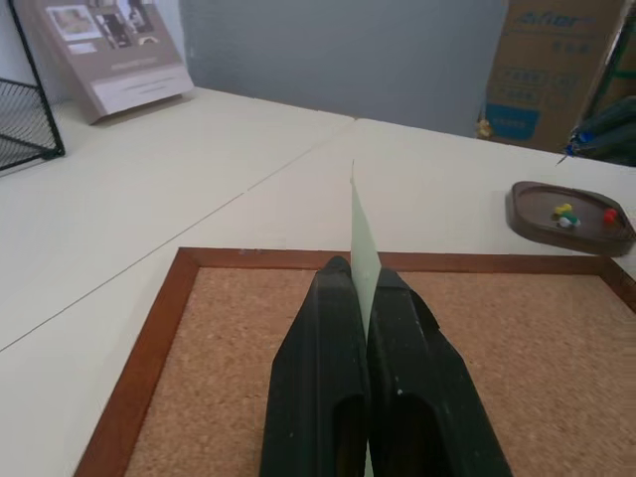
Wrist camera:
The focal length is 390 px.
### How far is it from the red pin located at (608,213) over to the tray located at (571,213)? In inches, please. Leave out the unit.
1.3

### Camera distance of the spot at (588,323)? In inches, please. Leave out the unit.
8.4

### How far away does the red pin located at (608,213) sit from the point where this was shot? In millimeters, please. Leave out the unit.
321

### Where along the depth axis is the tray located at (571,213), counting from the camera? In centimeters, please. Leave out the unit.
31.9

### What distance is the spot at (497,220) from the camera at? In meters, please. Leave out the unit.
0.329

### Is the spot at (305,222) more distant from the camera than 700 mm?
No.

